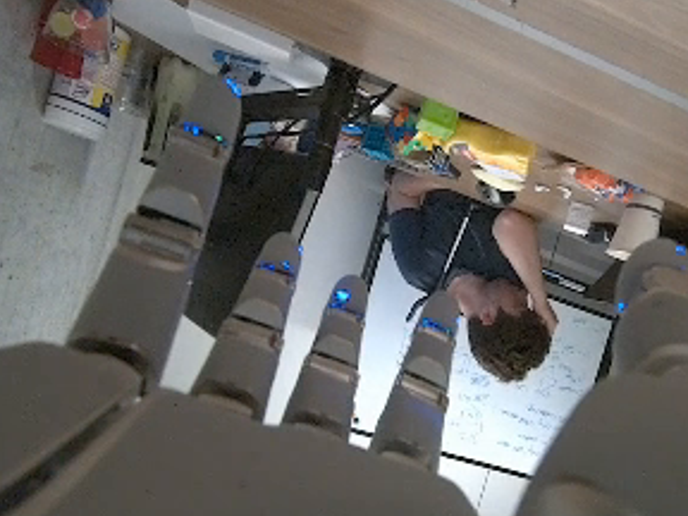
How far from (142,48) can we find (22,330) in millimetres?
654

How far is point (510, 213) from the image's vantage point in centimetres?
126.1

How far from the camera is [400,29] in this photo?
1.894ft

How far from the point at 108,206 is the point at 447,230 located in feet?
3.208

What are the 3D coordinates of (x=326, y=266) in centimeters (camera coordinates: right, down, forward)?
(-6.5, 4.2, 243.3)

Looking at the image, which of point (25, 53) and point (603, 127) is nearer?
point (603, 127)

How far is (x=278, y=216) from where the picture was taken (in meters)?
1.019

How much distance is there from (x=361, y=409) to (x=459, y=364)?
1.498ft

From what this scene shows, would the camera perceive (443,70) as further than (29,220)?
No

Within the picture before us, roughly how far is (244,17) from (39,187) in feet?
2.381

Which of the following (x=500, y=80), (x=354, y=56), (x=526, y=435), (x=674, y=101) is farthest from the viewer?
(x=526, y=435)

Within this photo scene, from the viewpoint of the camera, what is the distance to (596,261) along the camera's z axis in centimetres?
226.2

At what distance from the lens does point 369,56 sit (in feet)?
2.233

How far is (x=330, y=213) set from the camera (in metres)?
2.429

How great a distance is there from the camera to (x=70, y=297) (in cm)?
155.1

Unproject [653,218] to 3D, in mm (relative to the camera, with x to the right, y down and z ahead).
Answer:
(551, -65, 881)

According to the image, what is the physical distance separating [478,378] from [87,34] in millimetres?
1817

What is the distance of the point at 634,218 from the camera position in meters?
0.892

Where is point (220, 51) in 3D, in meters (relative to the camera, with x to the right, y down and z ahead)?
(-0.220, -0.353, 1.061)

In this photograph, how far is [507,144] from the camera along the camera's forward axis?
0.828 m

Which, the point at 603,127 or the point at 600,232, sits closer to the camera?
the point at 603,127

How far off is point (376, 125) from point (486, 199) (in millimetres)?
405

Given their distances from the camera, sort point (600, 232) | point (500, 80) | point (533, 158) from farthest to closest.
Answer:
1. point (600, 232)
2. point (533, 158)
3. point (500, 80)
